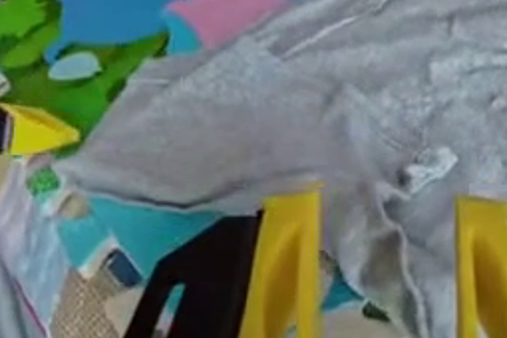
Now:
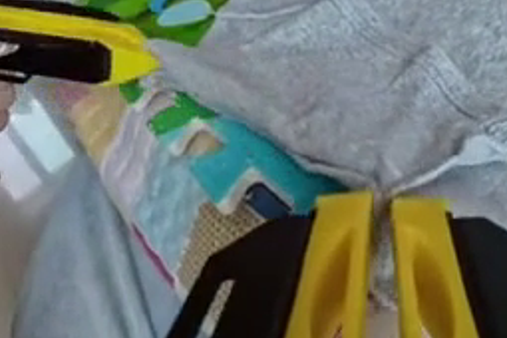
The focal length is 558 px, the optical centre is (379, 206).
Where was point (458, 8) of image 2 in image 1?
[367, 80]
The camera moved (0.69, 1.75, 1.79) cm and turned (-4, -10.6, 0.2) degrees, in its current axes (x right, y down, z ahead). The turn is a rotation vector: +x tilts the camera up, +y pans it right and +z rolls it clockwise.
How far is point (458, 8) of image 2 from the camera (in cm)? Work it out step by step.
Match in image 1: (367, 80)
Lens distortion: too large to triangulate
Depth by eye ≈ 40.3 cm
